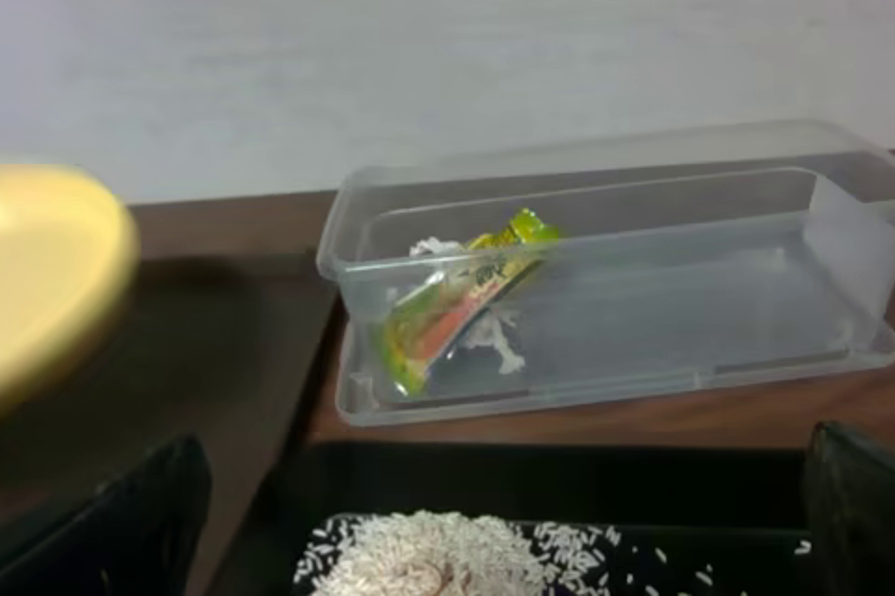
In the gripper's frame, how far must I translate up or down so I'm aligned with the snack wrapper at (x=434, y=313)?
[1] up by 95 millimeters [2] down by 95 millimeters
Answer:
2
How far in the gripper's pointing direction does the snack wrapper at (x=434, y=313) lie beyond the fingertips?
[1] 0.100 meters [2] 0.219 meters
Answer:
2
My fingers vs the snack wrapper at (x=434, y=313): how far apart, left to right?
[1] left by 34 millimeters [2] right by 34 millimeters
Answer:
1
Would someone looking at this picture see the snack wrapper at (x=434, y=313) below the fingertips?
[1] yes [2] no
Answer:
2
